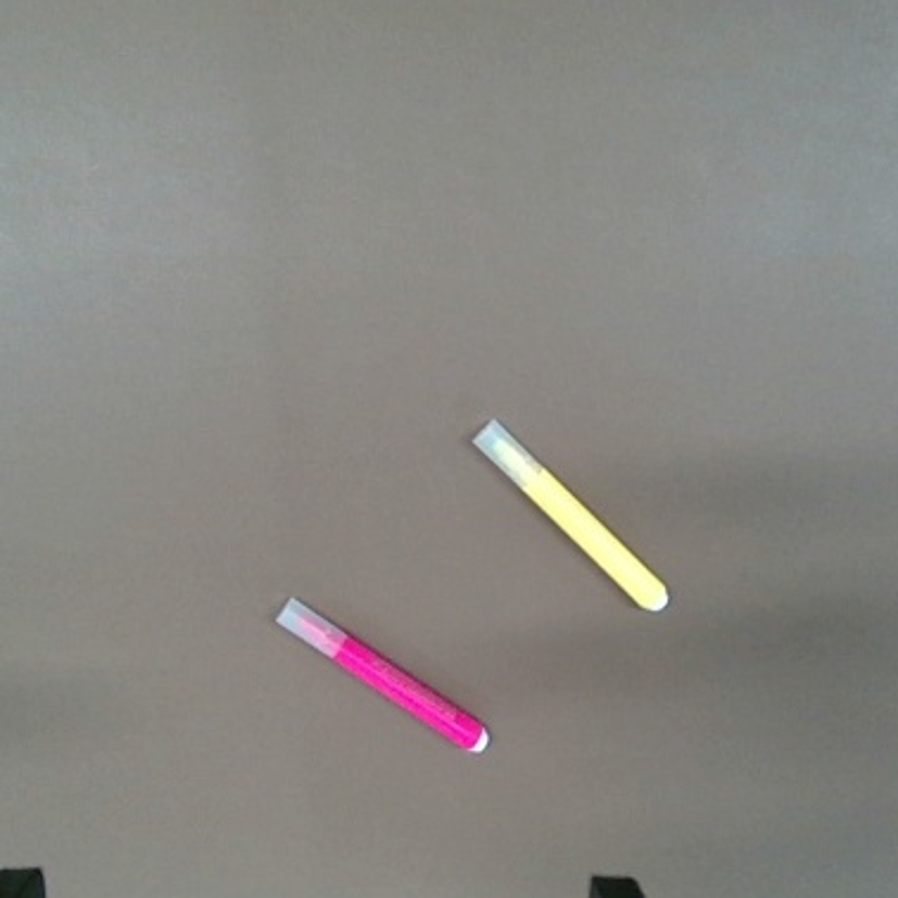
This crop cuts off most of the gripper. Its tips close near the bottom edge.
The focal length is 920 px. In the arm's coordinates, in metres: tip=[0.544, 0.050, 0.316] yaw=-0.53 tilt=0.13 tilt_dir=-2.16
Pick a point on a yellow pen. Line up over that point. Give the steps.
Yellow pen: pixel (552, 497)
Spot straight below the gripper: (363, 529)
Error right in the image: about 0.095 m
Error up in the image: about 0.018 m
Image right, in the arm's axes = (cos(yaw), sin(yaw)) = (cos(-0.53), sin(-0.53)) = (0.863, -0.506)
Image up, in the arm's axes = (-sin(yaw), cos(yaw)) = (0.506, 0.863)
Move = error right * image right + error up * image up = 0.095 * (0.863, -0.506) + 0.018 * (0.506, 0.863) = (0.091, -0.033) m
Goal = tip + move = (0.544, 0.050) + (0.091, -0.033) = (0.635, 0.017) m
Distance to move = sqrt(0.091^2 + (-0.033)^2) = 0.097 m
Lined up before moving (within 0.02 m)? 0.097 >= 0.02, so no
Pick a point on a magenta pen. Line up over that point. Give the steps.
Magenta pen: pixel (383, 675)
Spot straight below the gripper: (363, 529)
Error right in the image: about 0.010 m
Error up in the image: about -0.076 m
Image right, in the arm's axes = (cos(yaw), sin(yaw)) = (cos(-0.53), sin(-0.53)) = (0.863, -0.506)
Image up, in the arm's axes = (-sin(yaw), cos(yaw)) = (0.506, 0.863)
Move = error right * image right + error up * image up = 0.010 * (0.863, -0.506) + (-0.076) * (0.506, 0.863) = (-0.030, -0.071) m
Goal = tip + move = (0.544, 0.050) + (-0.030, -0.071) = (0.514, -0.021) m
Distance to move = sqrt((-0.030)^2 + (-0.071)^2) = 0.077 m
Lined up before moving (within 0.02 m)? 0.077 >= 0.02, so no
